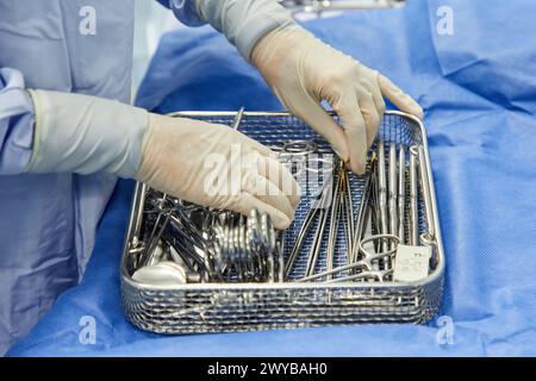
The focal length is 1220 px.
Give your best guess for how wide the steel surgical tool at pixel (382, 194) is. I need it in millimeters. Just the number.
7
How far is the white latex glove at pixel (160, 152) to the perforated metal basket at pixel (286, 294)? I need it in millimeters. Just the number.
161
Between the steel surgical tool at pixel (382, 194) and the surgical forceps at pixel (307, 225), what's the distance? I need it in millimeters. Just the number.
69
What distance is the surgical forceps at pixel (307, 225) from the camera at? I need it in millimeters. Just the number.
1030
